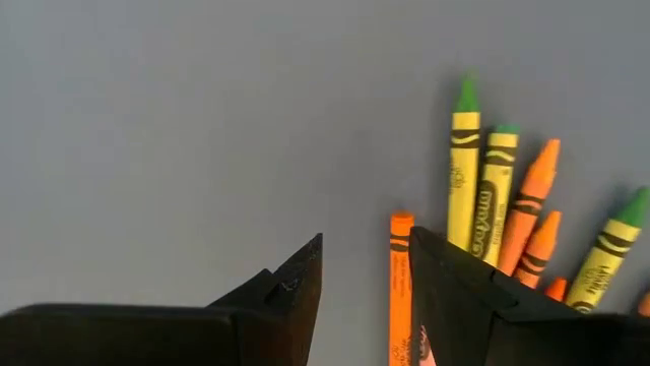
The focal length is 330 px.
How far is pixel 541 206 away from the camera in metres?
0.114

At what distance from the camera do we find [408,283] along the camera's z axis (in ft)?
0.412

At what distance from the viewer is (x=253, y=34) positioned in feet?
0.389

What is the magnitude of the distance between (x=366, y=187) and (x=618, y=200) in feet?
0.300

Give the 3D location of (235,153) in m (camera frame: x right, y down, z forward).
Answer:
(-0.036, -0.013, 0.129)

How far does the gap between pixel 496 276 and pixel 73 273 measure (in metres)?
0.173

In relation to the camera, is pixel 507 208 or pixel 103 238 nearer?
pixel 507 208

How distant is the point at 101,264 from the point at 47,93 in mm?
75

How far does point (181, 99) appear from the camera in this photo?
0.414ft

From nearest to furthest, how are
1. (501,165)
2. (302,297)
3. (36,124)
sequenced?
(302,297)
(501,165)
(36,124)

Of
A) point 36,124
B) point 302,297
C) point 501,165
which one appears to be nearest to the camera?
point 302,297

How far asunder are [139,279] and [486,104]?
0.160m

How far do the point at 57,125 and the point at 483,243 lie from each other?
17.4 centimetres

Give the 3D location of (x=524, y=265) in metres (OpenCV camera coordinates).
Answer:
(0.072, 0.029, 0.119)

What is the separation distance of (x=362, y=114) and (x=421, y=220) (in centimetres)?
4.7

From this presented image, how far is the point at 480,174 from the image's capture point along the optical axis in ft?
0.384

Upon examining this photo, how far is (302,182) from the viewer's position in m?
0.129

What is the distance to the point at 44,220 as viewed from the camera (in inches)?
5.68

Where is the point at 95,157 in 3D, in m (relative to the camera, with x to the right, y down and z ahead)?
(-0.096, -0.012, 0.135)

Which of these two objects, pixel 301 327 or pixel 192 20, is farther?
pixel 192 20

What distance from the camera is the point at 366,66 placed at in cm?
11.7

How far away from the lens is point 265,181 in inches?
5.13
